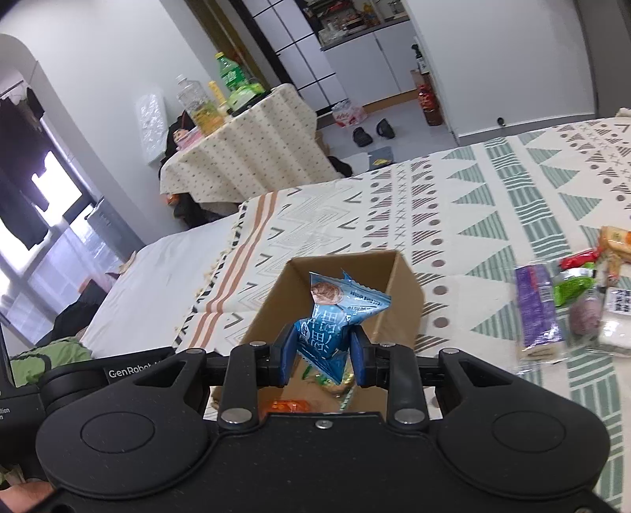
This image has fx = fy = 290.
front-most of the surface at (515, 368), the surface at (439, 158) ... The surface at (515, 368)
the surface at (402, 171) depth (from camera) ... 23.8 in
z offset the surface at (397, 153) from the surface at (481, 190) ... 48.6 in
